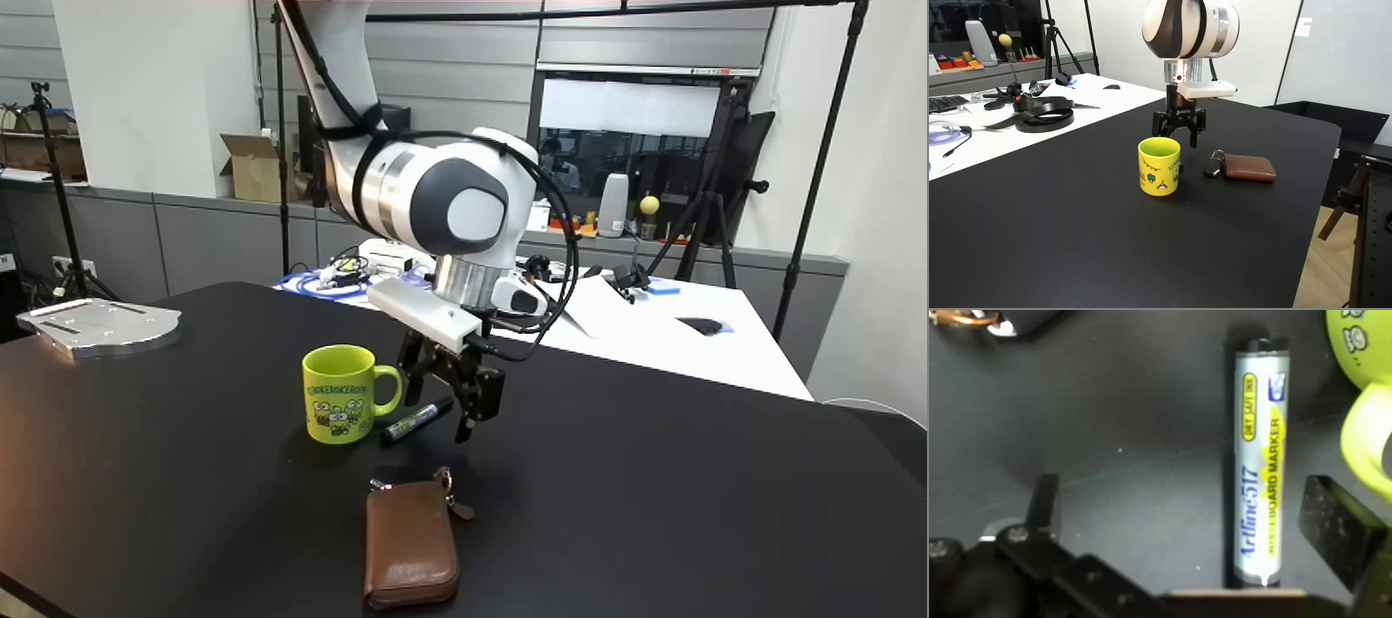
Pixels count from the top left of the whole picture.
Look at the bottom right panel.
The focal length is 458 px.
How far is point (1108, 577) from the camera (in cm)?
9.2
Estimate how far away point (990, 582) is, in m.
0.112
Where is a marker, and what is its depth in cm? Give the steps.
Pixel: (1261, 461)
Edges: (1233, 462), (1284, 463)
Apparent span = √((1284 − 1233)² + (463 − 462)²) = 51 px
Real span ≈ 1.8 cm
Distance = focal length × real span ÷ apparent span = 458 × 1.8 ÷ 51 = 16.2 cm
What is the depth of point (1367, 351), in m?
0.157
